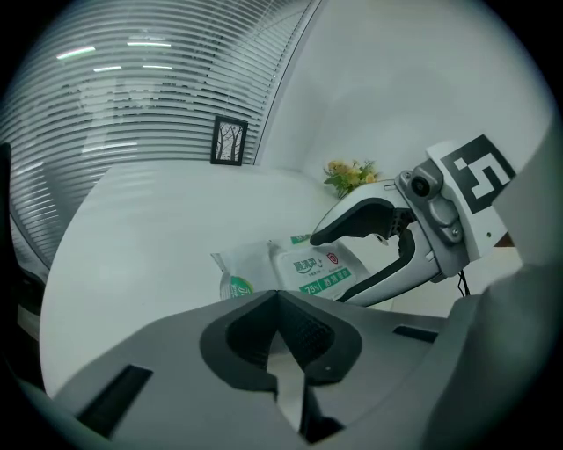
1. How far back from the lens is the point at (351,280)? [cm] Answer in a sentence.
Judging by eye, the point at (351,280) is 14.0 centimeters from the camera.
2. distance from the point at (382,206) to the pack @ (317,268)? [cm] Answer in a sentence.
The real-world distance between the point at (382,206) and the pack @ (317,268) is approximately 9.4 centimeters.
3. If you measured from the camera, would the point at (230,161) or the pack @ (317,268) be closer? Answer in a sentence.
Looking at the point at (230,161) and the pack @ (317,268), what sits nearer the lens is the pack @ (317,268).
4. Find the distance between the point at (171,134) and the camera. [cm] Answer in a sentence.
The camera is separated from the point at (171,134) by 30.6 centimeters.
